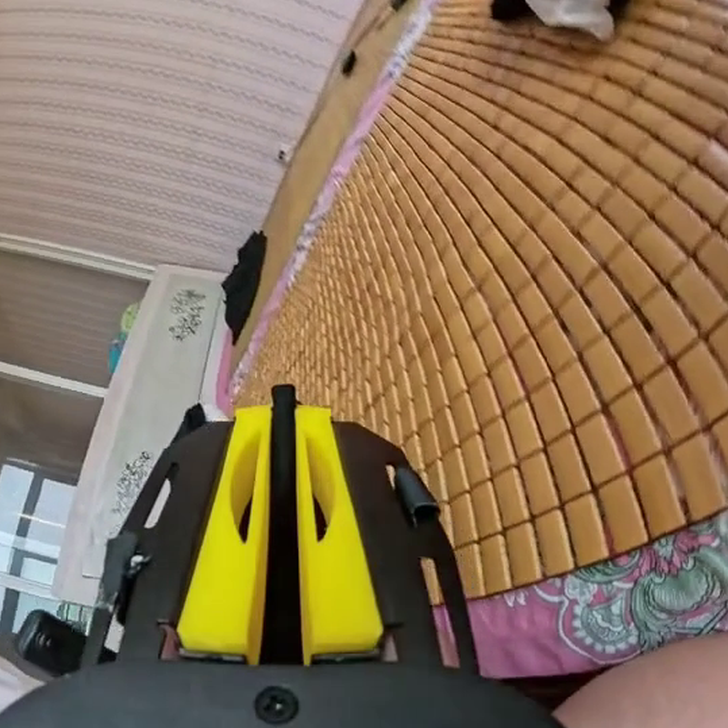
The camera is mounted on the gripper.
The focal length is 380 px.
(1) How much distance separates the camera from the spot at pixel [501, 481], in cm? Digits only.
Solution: 28.8
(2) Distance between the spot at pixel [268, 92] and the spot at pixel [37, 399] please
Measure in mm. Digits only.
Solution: 1975
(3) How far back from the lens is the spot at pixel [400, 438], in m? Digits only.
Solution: 0.430
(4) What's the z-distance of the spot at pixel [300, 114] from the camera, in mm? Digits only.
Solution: 1697
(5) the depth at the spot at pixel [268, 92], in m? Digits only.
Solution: 1.581
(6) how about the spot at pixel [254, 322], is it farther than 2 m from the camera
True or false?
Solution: False
